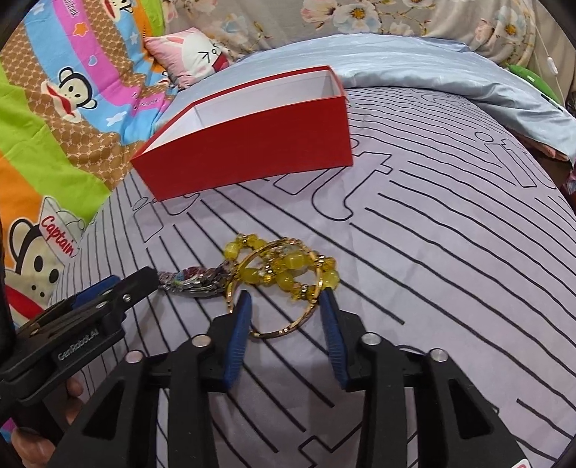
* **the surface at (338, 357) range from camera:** 7.6 centimetres
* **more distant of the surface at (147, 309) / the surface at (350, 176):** the surface at (350, 176)
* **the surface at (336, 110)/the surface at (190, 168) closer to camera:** the surface at (336, 110)
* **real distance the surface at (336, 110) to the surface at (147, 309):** 21.3 centimetres
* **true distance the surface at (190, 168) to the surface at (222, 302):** 14.0 centimetres
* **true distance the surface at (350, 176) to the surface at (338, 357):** 14.9 centimetres
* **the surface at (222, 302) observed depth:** 14.1 centimetres
